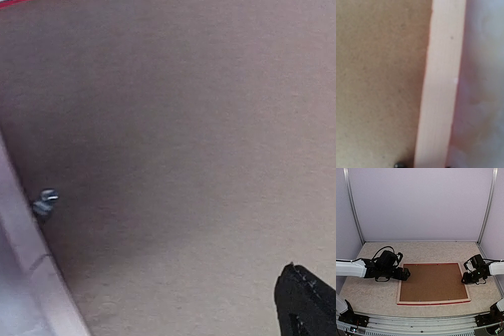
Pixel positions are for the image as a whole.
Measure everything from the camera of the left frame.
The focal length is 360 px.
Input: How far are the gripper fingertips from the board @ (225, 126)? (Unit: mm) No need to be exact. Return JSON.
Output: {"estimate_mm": 150}
